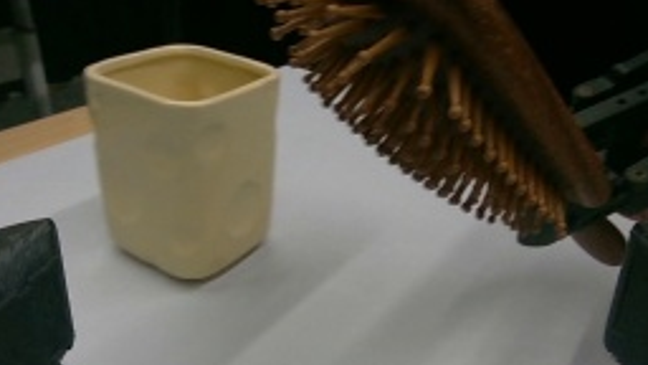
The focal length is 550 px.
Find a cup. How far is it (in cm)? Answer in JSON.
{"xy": [191, 229], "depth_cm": 29.3}
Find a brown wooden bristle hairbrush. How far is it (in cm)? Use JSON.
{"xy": [434, 64], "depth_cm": 15.4}
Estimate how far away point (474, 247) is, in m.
0.377
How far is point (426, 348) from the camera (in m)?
0.294
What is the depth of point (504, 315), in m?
0.321
